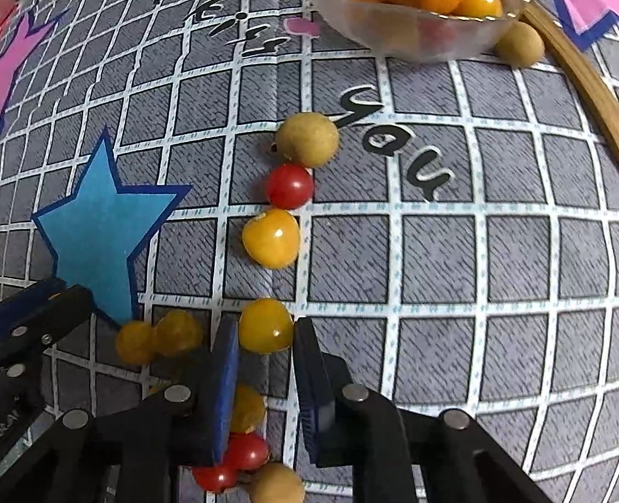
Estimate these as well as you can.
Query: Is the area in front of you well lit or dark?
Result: Fairly well lit
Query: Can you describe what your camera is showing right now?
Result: My gripper is over a patterned cloth scattered with small round red, yellow and tan fruits, with part of a clear bowl at the top.
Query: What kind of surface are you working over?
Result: A grey cloth with a white grid pattern
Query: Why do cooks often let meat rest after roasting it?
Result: Resting helps the meat hold on to its juices when it is sliced.
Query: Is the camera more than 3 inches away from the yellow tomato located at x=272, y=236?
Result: Yes.
